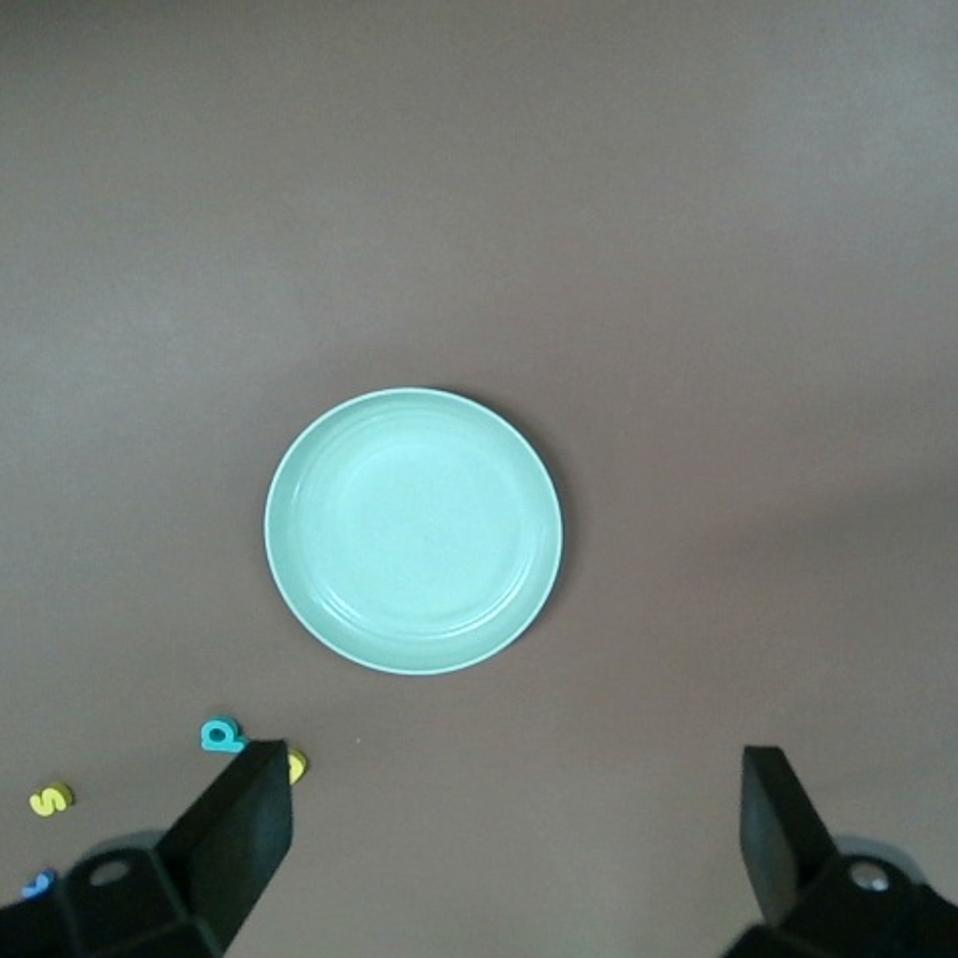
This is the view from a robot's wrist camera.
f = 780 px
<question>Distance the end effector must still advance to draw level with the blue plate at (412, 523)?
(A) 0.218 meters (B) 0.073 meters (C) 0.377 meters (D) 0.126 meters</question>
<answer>(C) 0.377 meters</answer>
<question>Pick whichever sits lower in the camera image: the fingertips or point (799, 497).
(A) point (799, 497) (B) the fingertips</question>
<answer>(B) the fingertips</answer>
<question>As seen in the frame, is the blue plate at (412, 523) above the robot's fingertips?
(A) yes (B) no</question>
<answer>(A) yes</answer>
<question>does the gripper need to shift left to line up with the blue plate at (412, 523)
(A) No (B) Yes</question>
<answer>(B) Yes</answer>
